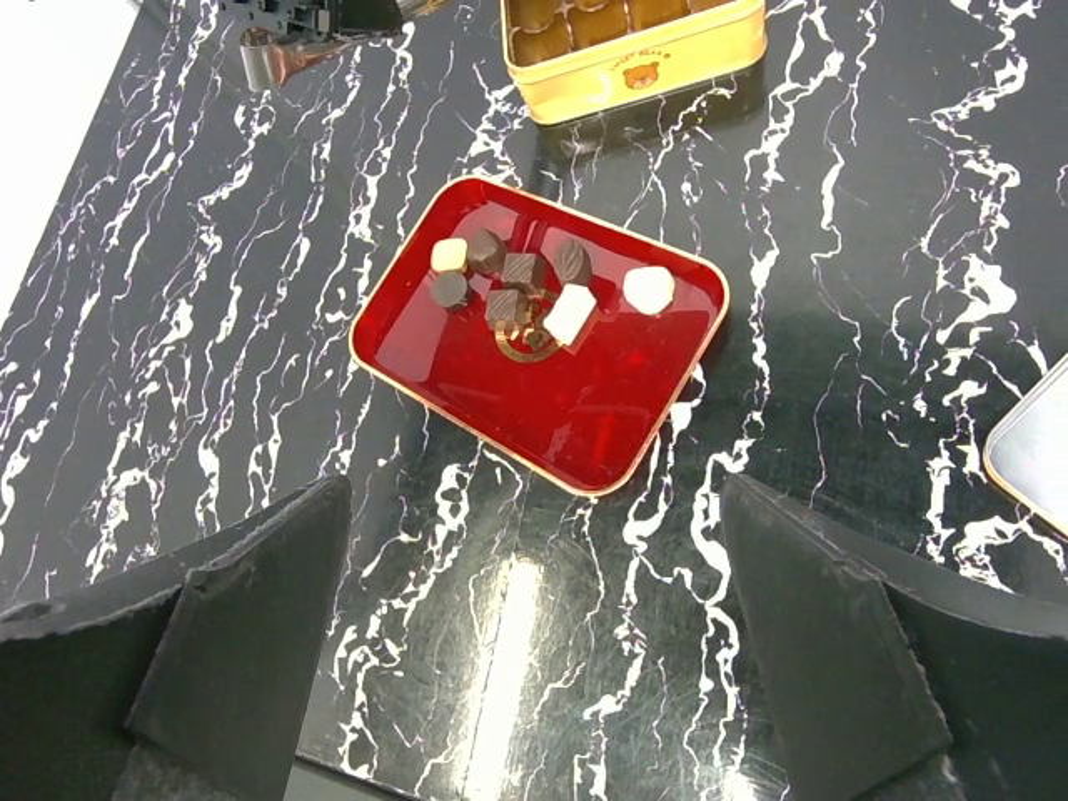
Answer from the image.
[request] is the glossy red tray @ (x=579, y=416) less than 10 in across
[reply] yes
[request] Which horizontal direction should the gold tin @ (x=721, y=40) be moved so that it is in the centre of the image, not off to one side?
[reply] left
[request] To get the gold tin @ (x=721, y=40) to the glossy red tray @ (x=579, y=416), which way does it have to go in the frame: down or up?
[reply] down
